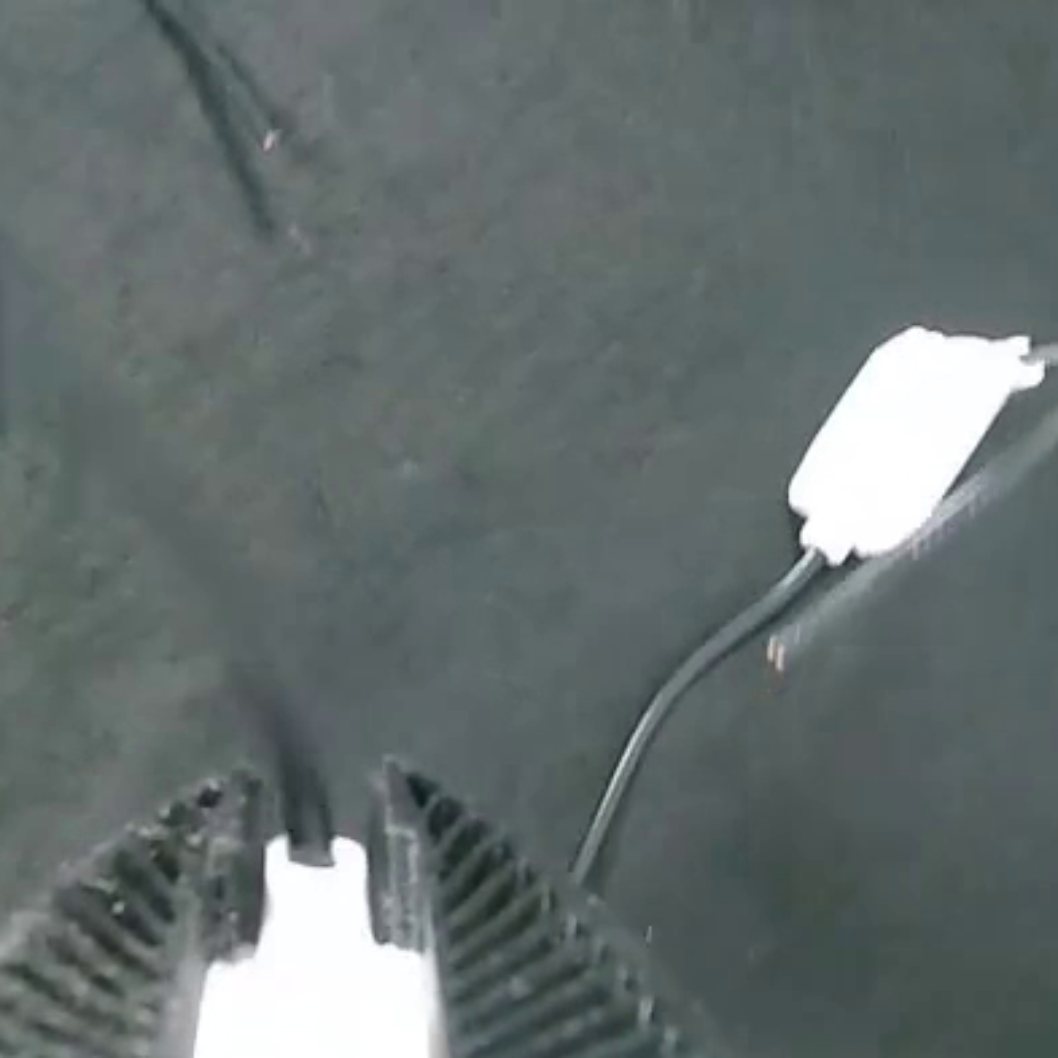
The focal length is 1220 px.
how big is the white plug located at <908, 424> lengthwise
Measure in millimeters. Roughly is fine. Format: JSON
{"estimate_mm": 70}

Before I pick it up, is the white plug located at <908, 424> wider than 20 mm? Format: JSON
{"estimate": true}

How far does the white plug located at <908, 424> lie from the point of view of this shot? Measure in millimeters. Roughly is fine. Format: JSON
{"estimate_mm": 294}

